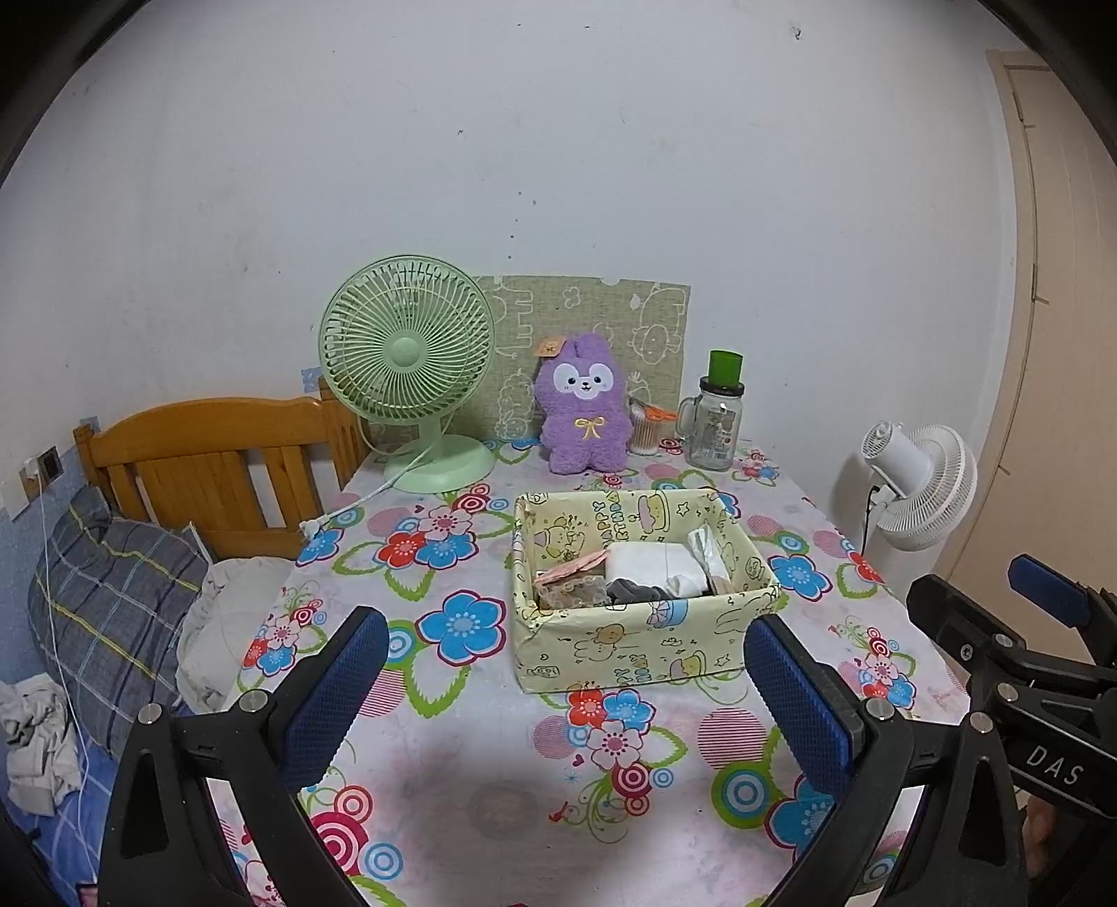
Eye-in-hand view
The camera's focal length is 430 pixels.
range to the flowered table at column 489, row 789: 0.237 m
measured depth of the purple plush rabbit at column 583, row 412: 0.615 m
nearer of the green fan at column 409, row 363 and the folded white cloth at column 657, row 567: the folded white cloth
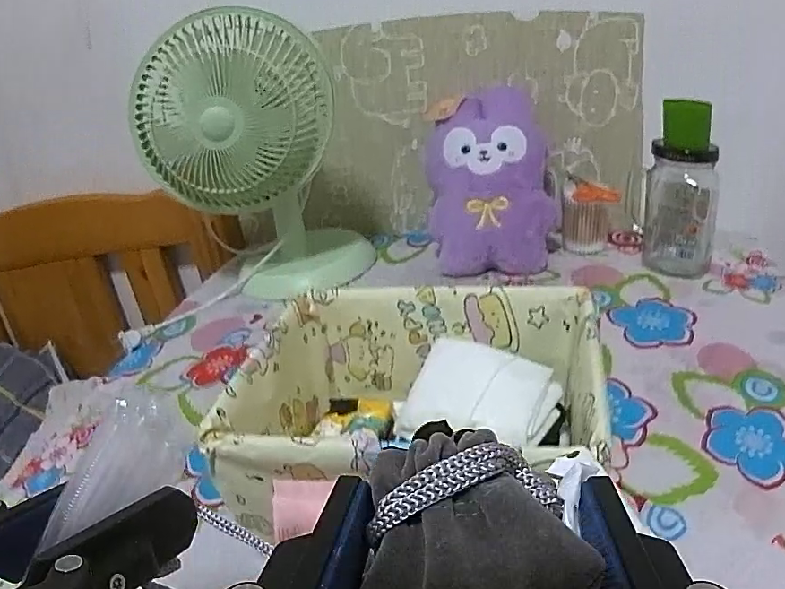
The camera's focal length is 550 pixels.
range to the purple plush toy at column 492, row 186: 0.557 m
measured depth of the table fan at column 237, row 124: 0.440 m
